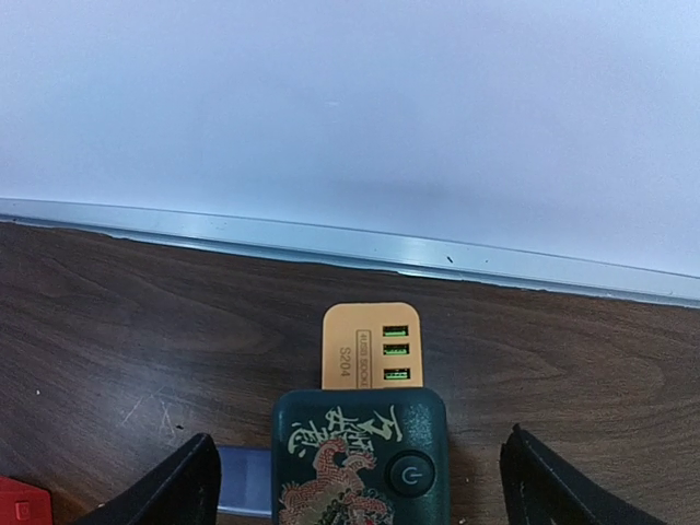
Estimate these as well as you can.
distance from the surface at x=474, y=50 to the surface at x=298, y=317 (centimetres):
17
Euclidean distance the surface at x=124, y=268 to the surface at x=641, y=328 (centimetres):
38
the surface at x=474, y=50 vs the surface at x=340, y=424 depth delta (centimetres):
2
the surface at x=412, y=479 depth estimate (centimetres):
10
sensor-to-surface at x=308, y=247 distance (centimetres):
24
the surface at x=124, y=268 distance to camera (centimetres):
24
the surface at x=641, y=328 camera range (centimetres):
21
